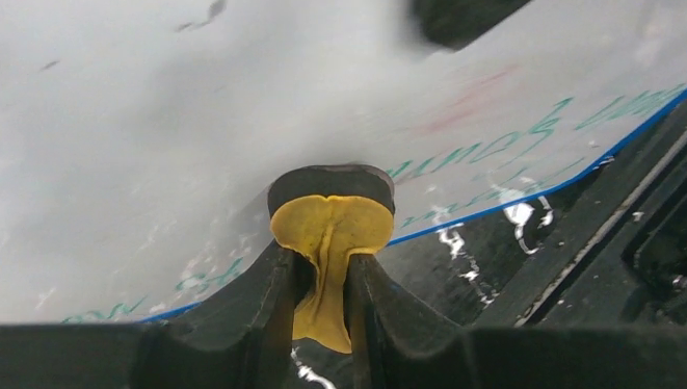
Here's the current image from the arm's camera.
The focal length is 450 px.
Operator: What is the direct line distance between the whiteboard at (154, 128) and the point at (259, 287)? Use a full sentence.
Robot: The point at (259, 287) lies at a distance from the whiteboard at (154, 128) of about 1.6 inches.
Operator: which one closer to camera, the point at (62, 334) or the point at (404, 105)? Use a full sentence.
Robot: Checking the point at (62, 334) against the point at (404, 105), the one with less depth is the point at (62, 334).
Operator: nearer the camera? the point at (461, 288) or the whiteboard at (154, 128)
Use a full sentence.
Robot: Of the point at (461, 288) and the whiteboard at (154, 128), the camera is closer to the whiteboard at (154, 128).
